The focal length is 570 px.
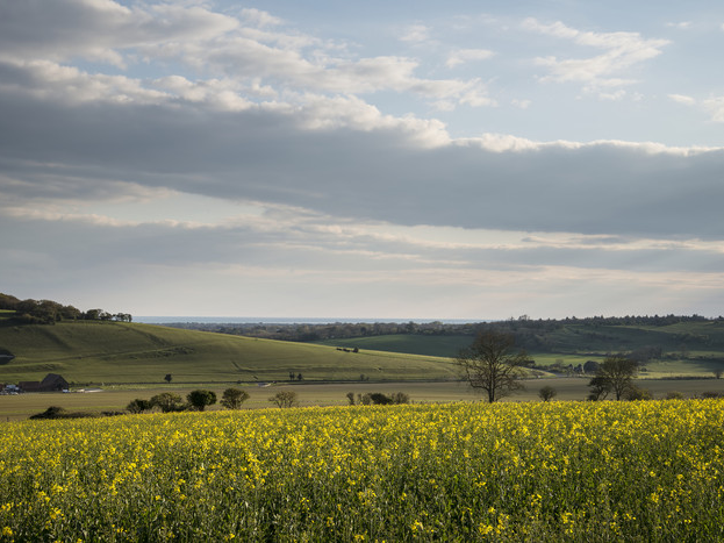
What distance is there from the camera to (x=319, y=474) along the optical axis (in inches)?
424

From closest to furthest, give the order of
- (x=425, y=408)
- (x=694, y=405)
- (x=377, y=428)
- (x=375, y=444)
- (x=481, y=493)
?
(x=481, y=493) < (x=375, y=444) < (x=377, y=428) < (x=694, y=405) < (x=425, y=408)

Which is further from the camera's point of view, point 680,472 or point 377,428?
point 377,428

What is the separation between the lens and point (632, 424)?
1597cm

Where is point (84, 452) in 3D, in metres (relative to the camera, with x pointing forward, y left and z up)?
(15.73, 7.73, -5.06)

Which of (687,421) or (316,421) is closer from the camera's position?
(687,421)

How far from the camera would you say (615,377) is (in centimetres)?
6329

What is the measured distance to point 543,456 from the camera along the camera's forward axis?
12.3 meters

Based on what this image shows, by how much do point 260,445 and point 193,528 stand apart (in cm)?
588

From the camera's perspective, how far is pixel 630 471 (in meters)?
11.0

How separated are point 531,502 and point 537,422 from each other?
885 centimetres

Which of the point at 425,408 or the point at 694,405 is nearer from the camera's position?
the point at 694,405

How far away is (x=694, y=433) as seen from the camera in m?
14.4

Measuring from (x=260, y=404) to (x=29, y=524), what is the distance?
66948 mm

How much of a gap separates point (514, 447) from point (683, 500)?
14.4ft

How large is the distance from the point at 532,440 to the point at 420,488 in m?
4.96

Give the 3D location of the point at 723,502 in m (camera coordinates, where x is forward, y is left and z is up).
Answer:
(9.11, -5.77, -3.70)

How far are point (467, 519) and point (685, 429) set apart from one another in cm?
849

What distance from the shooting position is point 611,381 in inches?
2511

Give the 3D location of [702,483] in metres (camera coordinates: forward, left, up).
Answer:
(9.63, -5.75, -3.58)

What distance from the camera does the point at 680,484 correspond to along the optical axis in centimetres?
991

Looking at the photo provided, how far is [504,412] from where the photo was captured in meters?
22.2

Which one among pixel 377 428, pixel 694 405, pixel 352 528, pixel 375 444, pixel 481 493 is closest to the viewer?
pixel 352 528
